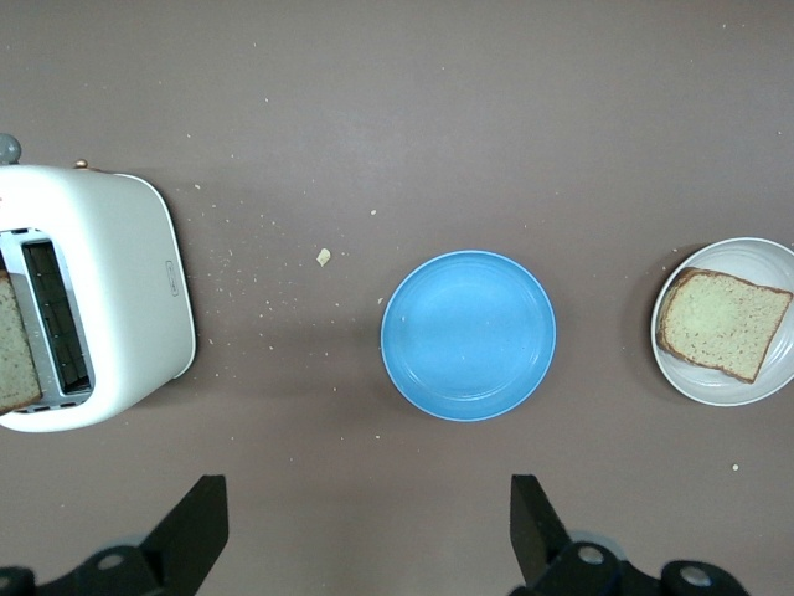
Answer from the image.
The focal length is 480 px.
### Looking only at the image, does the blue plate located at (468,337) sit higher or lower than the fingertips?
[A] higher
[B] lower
[A] higher

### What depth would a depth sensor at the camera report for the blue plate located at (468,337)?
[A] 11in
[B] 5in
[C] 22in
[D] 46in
[C] 22in

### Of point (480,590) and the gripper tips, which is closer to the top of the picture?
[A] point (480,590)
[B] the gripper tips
[B] the gripper tips

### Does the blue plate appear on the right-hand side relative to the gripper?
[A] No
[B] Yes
[B] Yes

